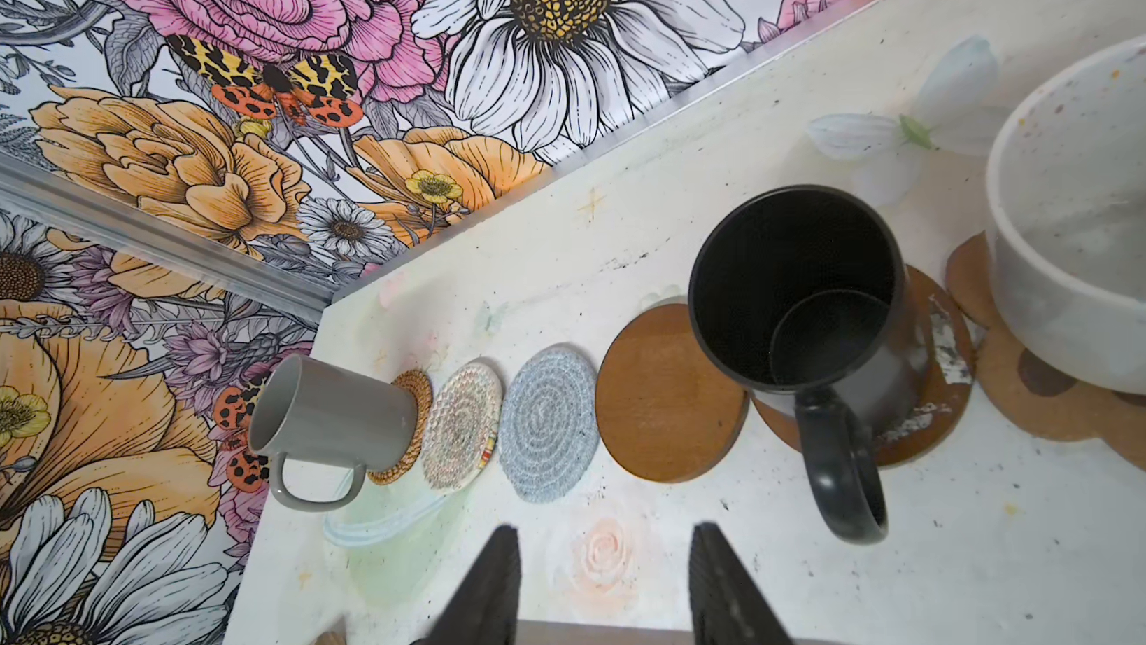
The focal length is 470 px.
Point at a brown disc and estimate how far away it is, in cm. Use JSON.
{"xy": [669, 406], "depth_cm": 29.9}
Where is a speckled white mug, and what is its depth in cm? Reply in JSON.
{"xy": [1136, 178], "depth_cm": 18.4}
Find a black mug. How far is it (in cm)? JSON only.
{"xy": [800, 304], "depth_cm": 26.4}
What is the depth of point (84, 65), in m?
0.434
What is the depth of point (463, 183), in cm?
56.4
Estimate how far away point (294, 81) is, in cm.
44.6
